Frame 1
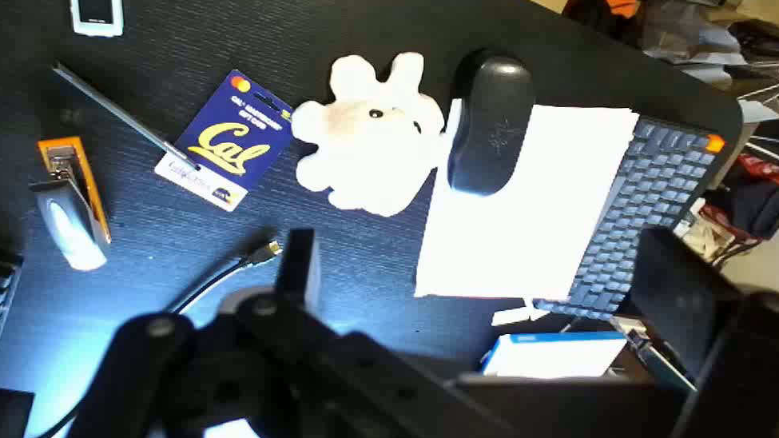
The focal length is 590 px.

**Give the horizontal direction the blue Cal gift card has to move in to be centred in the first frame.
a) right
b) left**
a)

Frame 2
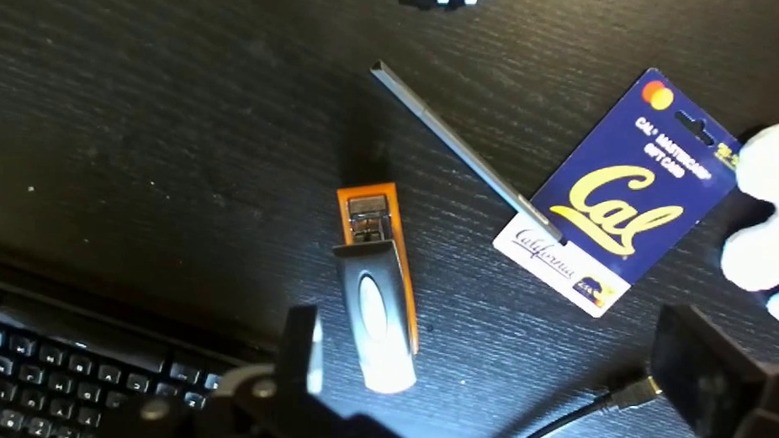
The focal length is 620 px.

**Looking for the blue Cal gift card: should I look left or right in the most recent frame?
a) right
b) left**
a)

